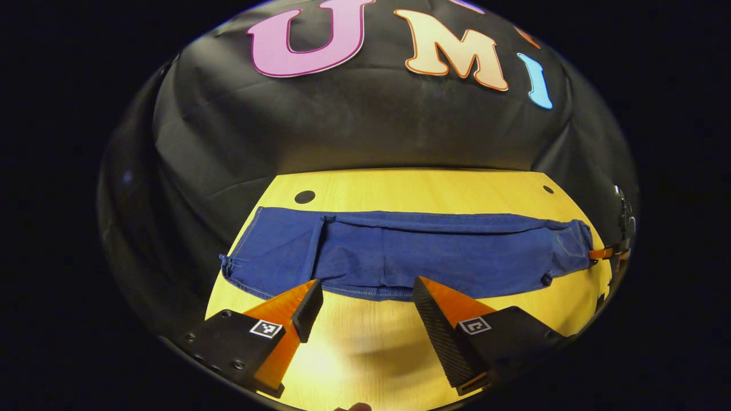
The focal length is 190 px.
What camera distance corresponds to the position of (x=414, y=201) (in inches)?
14.30

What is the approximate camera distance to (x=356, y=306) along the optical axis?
20.0 cm

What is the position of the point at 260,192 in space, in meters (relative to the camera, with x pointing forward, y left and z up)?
(0.468, 0.305, 0.054)

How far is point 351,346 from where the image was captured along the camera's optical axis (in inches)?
6.02

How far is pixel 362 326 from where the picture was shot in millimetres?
177

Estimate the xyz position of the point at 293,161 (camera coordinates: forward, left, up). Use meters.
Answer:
(0.423, 0.182, 0.136)

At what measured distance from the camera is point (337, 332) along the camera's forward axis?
0.169 meters

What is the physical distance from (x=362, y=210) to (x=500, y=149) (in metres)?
0.488

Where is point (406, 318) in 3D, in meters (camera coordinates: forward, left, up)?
(0.181, -0.050, -0.152)

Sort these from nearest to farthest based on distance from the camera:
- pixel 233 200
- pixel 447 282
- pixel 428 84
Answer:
1. pixel 447 282
2. pixel 428 84
3. pixel 233 200

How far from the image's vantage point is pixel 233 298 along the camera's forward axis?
18.7 cm

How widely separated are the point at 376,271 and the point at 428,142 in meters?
0.366

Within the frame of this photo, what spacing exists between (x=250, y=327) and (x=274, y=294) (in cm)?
18.2

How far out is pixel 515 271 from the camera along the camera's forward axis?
0.673ft

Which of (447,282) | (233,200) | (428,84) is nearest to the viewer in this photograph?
(447,282)

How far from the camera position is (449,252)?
0.838 ft

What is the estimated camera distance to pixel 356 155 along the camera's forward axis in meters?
0.431

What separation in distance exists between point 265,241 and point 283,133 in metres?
0.274

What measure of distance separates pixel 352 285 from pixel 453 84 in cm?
50.9

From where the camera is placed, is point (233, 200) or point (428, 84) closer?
point (428, 84)

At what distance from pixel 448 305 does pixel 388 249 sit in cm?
18.0

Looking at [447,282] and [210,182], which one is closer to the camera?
[447,282]

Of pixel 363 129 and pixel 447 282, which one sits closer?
pixel 447 282
